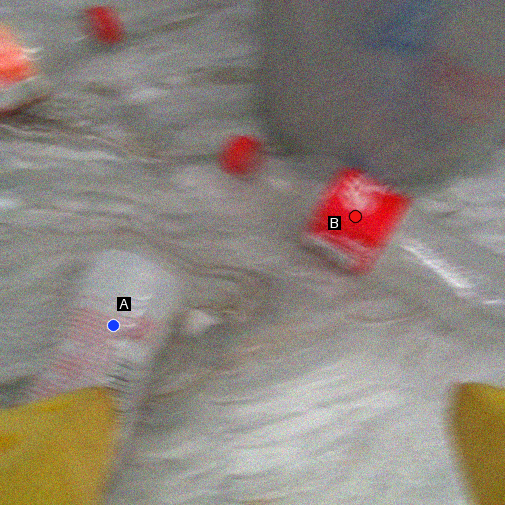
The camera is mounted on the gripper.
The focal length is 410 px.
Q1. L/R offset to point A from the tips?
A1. Left 8.7 centimeters

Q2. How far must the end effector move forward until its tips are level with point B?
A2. 17.5 centimeters

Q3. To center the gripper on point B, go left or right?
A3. Right

